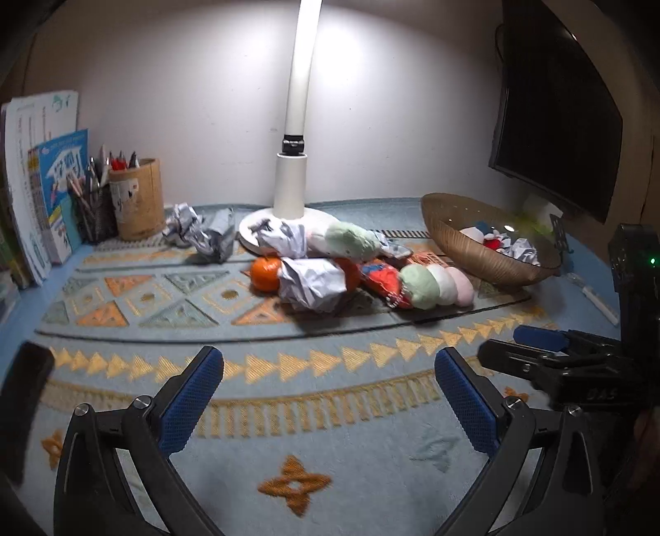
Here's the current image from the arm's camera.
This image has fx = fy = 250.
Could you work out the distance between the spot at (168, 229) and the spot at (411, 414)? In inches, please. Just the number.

14.2

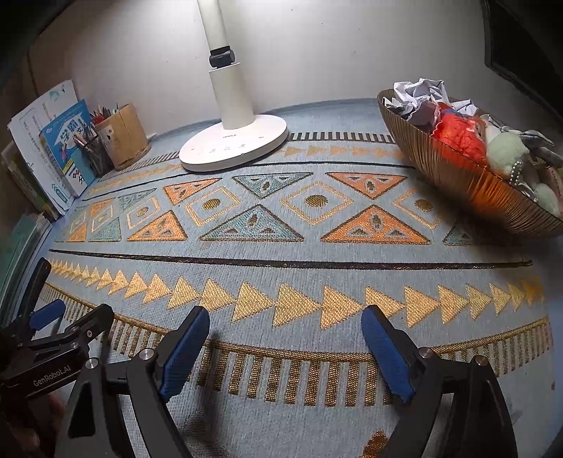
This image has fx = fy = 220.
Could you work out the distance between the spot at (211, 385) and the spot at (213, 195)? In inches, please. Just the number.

6.9

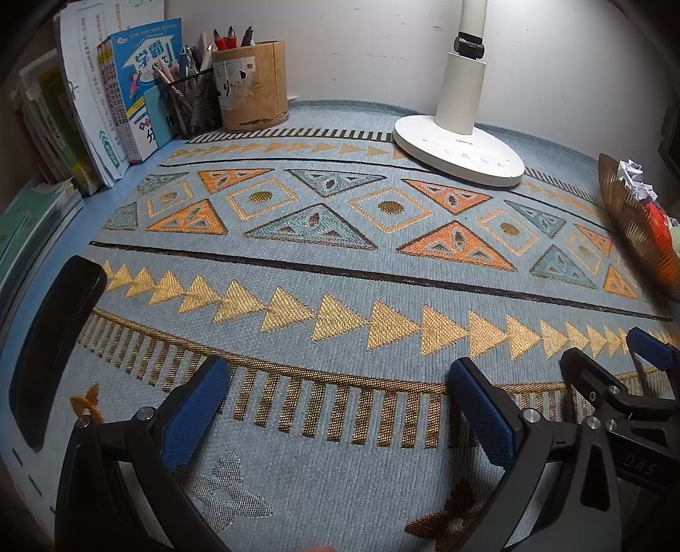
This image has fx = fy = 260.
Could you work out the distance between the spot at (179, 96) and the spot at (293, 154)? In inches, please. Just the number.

8.9

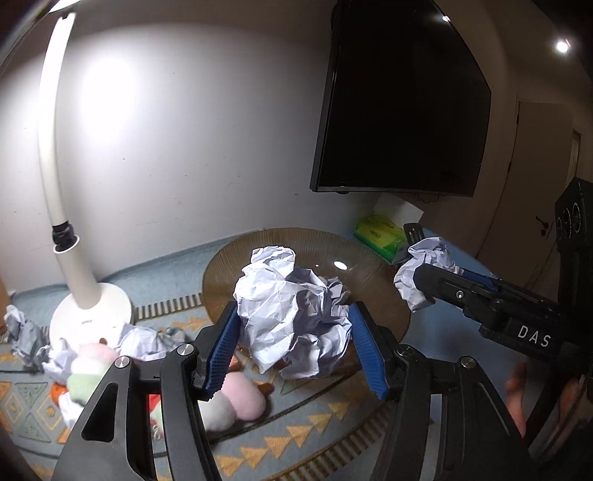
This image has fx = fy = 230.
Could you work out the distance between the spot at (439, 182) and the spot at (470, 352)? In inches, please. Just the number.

17.4

